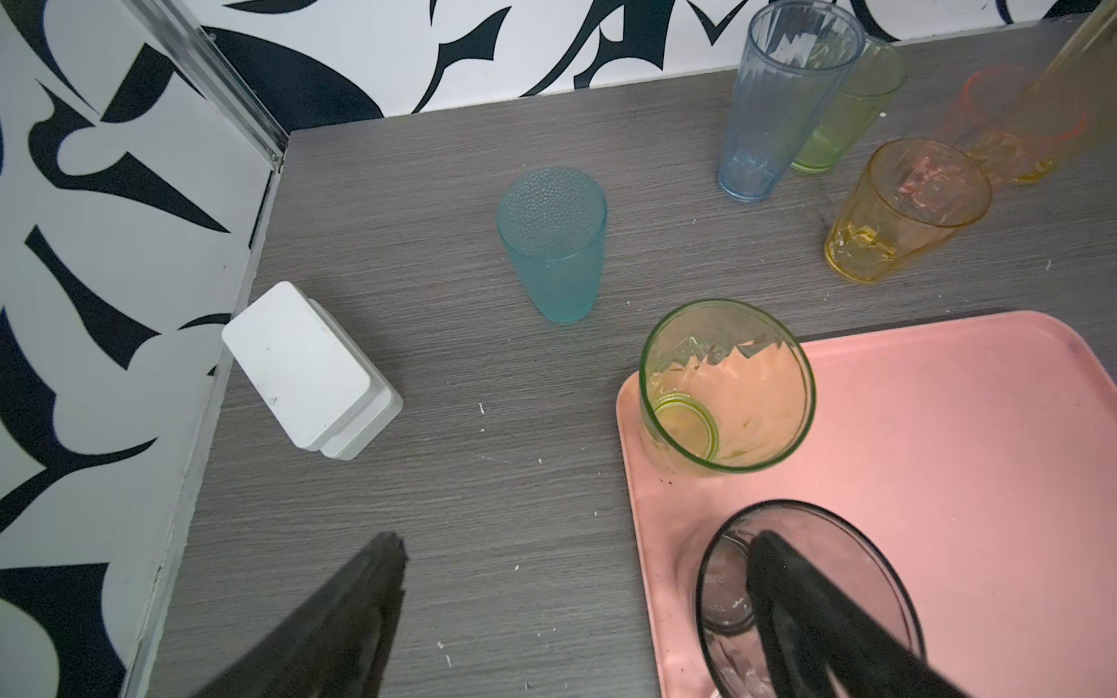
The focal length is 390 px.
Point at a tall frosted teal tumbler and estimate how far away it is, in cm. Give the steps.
Pixel: (552, 207)
Opposite edges: (505, 245), (604, 245)
Apparent size = 604 − 505 = 99 px
Actual size ≈ 6.9 cm
Distance = focal length × actual size / apparent size = 390 × 6.9 / 99 = 27.2 cm
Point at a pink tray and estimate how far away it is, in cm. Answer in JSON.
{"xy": [960, 447], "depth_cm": 30.0}
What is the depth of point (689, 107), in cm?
47.1
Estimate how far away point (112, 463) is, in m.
0.335
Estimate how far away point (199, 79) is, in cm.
44.6
